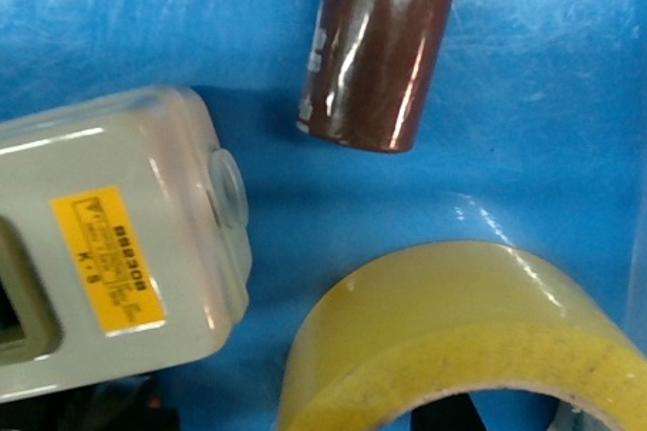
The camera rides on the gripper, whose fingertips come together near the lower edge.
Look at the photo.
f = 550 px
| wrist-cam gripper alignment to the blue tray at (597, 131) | 0.09 metres to the right; 0.09 metres up |
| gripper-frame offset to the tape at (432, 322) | 0.03 metres to the right; 0.04 metres up; 0.04 metres back |
